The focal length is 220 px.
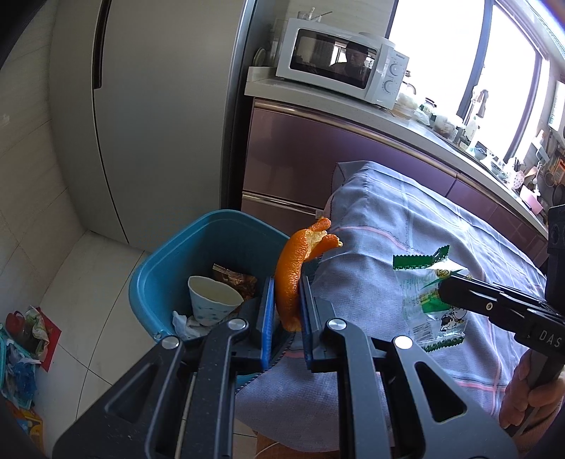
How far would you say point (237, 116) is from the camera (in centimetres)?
54.6

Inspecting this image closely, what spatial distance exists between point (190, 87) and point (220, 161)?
23.0cm

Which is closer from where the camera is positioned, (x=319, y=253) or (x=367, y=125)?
(x=319, y=253)

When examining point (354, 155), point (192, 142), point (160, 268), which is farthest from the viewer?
point (354, 155)

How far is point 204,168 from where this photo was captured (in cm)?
58.7

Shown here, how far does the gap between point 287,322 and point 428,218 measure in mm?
321

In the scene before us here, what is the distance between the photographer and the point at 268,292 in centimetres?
10.5

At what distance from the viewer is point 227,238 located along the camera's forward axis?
1.046ft

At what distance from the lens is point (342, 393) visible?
0.174ft

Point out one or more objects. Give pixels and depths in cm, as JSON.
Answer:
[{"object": "microwave", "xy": [340, 71], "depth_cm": 59.5}, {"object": "green snack wrapper", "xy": [433, 311], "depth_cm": 11.6}]

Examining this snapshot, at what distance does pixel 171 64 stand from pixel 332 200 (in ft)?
1.705

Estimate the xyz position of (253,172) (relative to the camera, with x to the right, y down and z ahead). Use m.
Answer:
(-0.102, -0.181, 0.689)

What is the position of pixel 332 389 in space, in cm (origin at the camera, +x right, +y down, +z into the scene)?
(3.4, 11.4, 11.9)

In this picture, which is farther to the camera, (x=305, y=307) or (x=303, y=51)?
(x=303, y=51)

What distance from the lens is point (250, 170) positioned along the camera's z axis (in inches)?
26.94

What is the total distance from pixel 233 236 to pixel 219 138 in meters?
0.335

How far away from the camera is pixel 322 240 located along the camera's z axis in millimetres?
142

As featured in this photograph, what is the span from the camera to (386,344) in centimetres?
7.2
